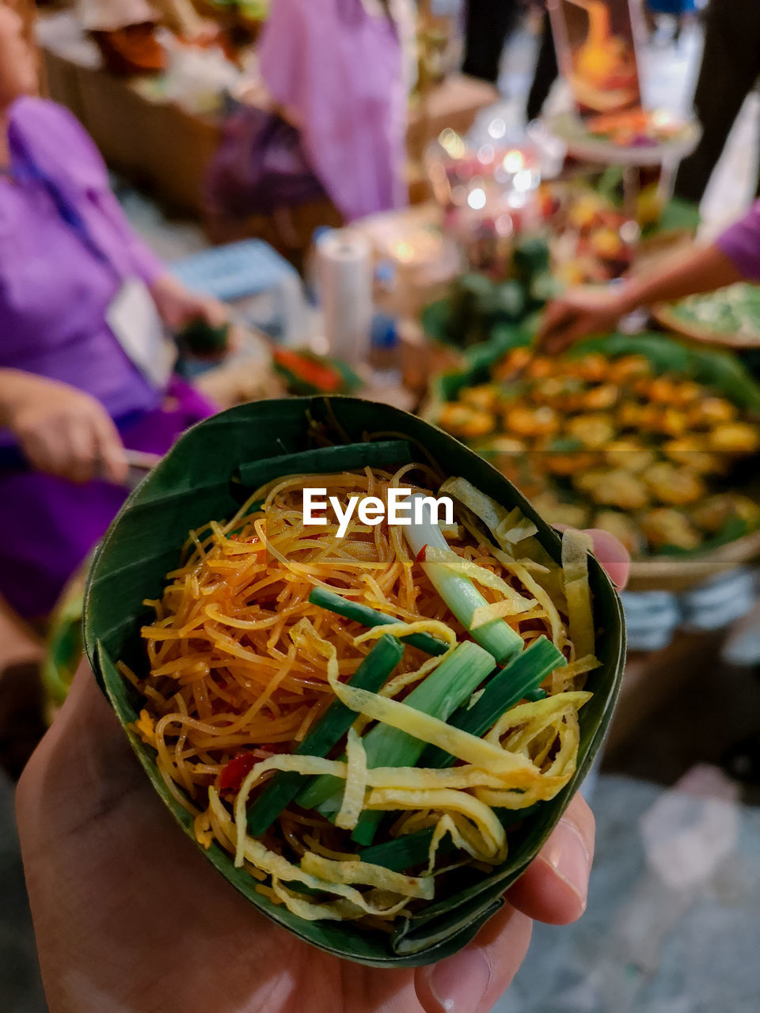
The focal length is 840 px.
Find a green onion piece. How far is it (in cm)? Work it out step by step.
Location: (323, 735)
Edge pixels: (248, 831), (397, 640)
Size in the image = sqrt((397 - 248)^2 + (831 - 640)^2) = 242 px
True size: about 4.6 cm
Distance from the camera = focal length * true size / size in the image = 840 * 4.6 / 242 = 16.0 cm
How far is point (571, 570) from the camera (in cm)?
18.0
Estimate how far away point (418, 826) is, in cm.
16.5
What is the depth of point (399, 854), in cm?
16.3
